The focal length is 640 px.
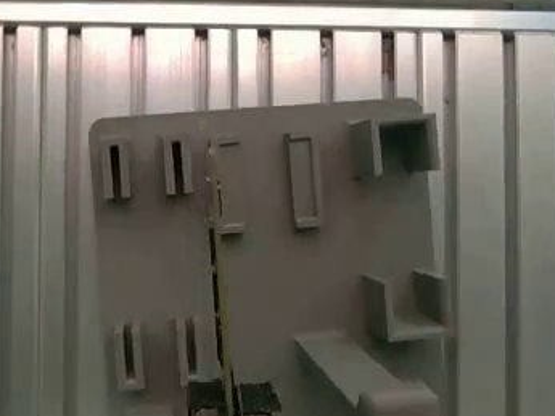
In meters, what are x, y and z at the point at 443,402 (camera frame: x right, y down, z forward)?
(0.103, 0.122, 0.426)

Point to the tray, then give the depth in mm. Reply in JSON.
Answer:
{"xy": [327, 272], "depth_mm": 403}

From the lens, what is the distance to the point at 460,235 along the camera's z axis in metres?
0.425

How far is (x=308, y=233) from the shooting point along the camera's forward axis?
40.0cm

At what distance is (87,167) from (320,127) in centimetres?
14.7

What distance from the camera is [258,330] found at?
39.7cm

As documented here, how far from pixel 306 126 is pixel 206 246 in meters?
0.096

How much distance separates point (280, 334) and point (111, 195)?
135mm

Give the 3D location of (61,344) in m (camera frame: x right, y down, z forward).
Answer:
(-0.132, 0.085, 0.384)

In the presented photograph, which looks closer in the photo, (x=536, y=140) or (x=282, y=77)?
(x=282, y=77)

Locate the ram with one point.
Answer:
(221,286)

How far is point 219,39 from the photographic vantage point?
396 mm

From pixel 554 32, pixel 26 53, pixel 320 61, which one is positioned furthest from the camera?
pixel 554 32

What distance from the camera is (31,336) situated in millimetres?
380

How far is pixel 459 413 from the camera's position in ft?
1.405

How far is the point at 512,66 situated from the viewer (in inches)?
17.07

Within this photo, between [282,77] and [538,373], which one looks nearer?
[282,77]

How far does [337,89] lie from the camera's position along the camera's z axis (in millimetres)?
409

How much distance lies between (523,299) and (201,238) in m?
0.210
